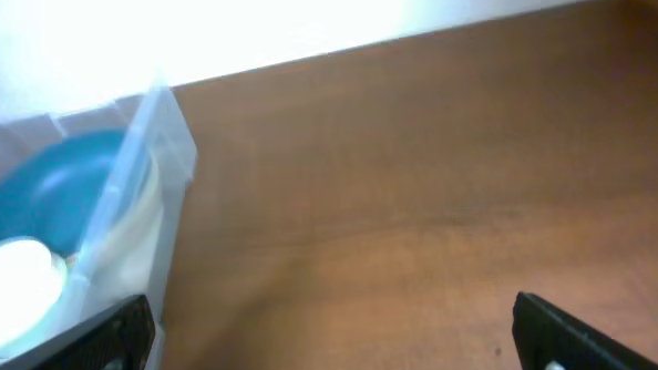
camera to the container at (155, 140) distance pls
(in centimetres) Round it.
about 40 centimetres

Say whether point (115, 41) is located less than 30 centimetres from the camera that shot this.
no

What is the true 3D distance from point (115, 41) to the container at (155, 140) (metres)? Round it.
about 0.34 metres

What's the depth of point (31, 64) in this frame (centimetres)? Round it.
about 62 centimetres

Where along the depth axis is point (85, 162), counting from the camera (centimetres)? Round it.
about 46 centimetres

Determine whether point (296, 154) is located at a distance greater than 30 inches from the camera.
no

